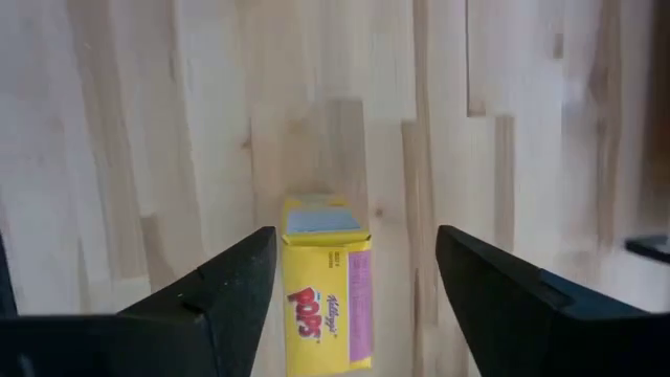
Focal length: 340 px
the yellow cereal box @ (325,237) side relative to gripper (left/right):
left
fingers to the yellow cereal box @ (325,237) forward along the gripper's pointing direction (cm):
4.2
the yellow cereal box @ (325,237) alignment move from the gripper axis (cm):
1.5 left, 2.1 down
